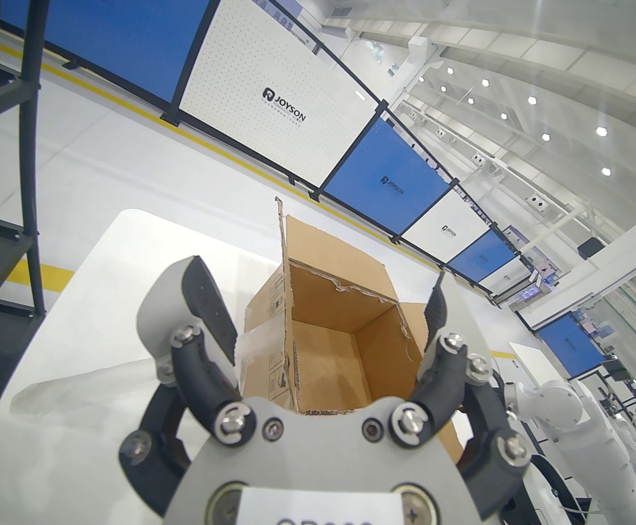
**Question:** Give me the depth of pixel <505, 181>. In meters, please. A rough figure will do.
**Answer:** 5.42 meters

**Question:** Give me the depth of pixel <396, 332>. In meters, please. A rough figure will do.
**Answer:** 0.54 meters

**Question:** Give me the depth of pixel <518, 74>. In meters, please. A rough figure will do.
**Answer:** 4.40 meters

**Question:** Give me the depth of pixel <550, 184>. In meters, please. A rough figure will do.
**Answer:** 5.03 meters

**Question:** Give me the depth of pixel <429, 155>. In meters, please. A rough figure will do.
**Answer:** 2.42 meters

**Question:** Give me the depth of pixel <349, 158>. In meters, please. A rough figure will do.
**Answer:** 2.39 meters

